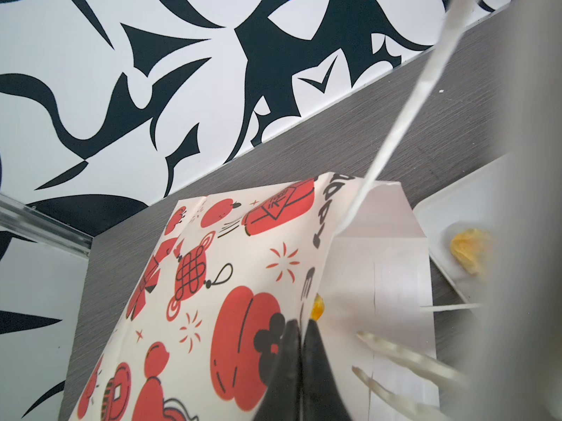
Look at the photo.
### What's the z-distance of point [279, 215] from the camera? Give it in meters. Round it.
0.17m

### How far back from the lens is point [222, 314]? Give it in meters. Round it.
0.15m

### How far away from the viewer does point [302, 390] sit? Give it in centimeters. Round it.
7cm

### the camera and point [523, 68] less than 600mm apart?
yep

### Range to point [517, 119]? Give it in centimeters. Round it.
31cm

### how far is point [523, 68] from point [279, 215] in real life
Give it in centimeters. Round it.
48cm

